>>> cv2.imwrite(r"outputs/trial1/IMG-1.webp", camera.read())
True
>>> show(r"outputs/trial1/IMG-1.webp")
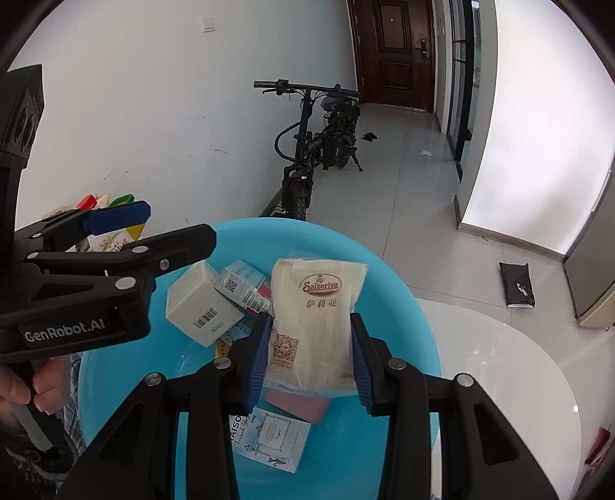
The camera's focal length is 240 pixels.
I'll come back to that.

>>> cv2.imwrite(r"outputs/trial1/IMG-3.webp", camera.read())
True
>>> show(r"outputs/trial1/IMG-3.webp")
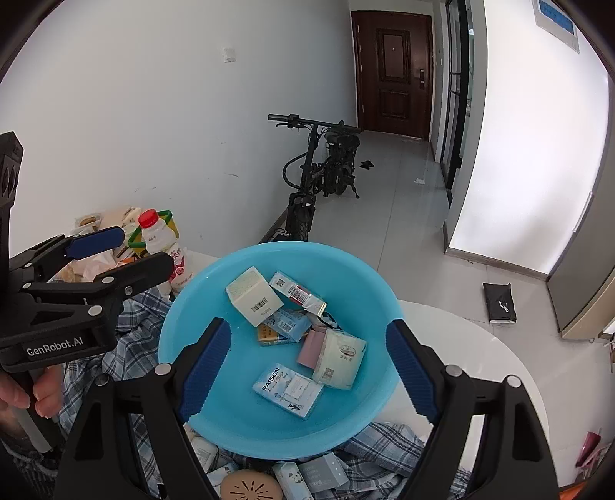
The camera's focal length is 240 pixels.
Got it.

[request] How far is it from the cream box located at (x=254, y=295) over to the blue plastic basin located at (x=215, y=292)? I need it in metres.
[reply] That's roughly 0.069m.
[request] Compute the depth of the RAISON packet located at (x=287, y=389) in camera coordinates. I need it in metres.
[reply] About 0.285m from the camera.
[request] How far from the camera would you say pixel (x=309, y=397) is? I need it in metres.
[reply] Close to 0.275m.
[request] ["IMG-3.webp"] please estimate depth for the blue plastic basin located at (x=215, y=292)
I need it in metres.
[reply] Roughly 0.345m from the viewpoint.
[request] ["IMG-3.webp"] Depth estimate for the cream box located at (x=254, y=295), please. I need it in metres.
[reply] Its depth is about 0.326m.
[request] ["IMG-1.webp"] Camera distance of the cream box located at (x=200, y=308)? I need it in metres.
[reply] 0.203m from the camera.
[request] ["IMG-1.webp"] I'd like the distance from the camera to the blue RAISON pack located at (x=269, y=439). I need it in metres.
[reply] Depth: 0.169m.
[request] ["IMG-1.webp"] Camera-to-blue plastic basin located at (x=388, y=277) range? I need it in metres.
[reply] The blue plastic basin located at (x=388, y=277) sits about 0.169m away.
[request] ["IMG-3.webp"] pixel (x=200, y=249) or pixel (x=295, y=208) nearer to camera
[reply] Closer: pixel (x=200, y=249)
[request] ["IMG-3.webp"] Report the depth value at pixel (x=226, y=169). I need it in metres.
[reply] 1.119m.
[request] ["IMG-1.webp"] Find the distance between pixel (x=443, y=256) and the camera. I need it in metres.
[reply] Approximately 1.164m.
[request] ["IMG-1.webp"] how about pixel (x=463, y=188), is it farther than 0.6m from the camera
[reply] yep
